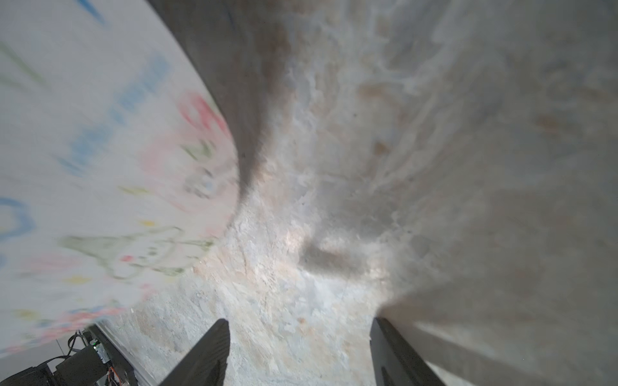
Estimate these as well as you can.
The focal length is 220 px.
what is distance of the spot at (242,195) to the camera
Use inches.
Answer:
approx. 4.7 in
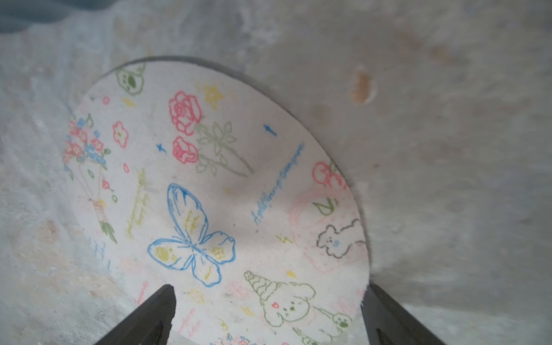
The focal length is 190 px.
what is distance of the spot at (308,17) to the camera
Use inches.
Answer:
approx. 2.6 in
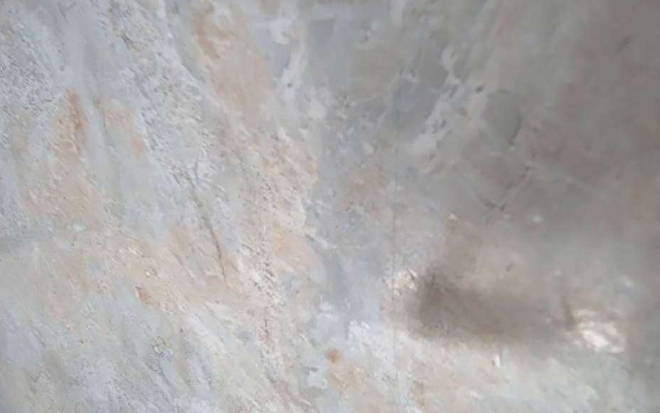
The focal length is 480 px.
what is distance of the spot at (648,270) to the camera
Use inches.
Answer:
approx. 2.7 in
